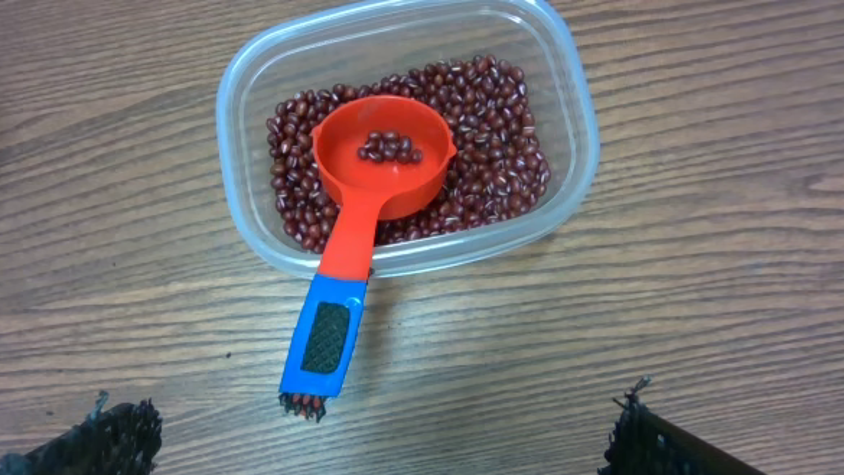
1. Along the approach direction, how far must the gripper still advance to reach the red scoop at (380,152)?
171 mm.
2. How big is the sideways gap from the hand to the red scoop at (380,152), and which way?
Left 6 mm.
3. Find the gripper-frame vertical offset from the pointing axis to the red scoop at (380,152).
Up 20 mm.
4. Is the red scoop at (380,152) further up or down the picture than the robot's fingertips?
Up.
